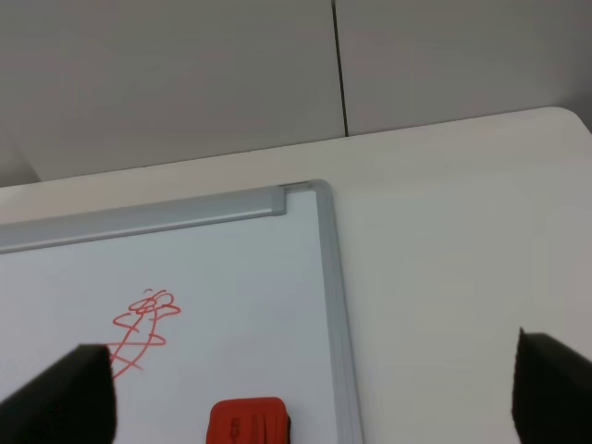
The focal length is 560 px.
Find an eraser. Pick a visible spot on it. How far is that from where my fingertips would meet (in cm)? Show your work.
Where the fingertips would meet: pixel (310, 363), depth ≈ 12.0 cm
Eraser: pixel (252, 420), depth ≈ 40.2 cm
Ahead = object depth − fingertip depth = 40.2 − 12.0 = 28.2 cm
Right of the fingertips ≈ -3.5 cm
Down from the fingertips ≈ 11.0 cm
Straight-line distance = √(ahead² + right² + down²) = √(28.2² + (-3.5)² + 11.0²) = 30.5 cm
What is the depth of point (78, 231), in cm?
61.9
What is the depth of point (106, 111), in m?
0.67
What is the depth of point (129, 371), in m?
0.48
